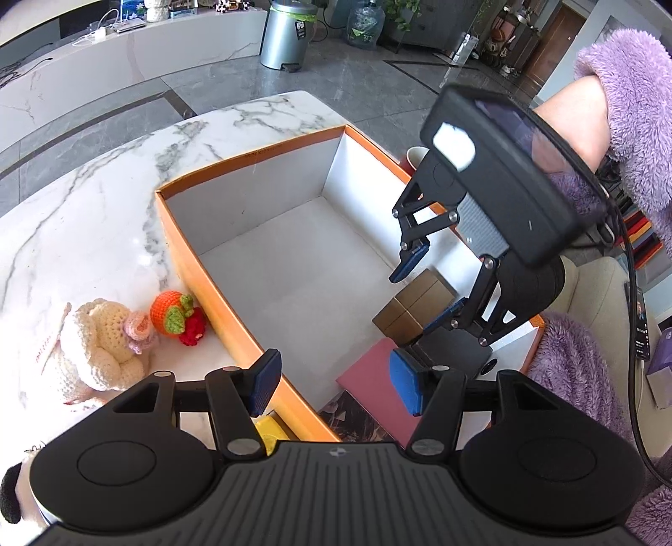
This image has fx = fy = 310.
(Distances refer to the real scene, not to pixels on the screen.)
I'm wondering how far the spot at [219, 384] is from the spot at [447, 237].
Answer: They're about 9.3 inches apart.
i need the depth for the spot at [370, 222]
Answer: Estimated at 13.3 inches.
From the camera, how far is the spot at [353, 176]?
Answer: Approximately 12.4 inches.
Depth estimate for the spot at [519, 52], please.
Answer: About 118.5 inches from the camera.
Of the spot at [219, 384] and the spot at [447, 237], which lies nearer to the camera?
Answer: Pretty sure it's the spot at [219, 384].
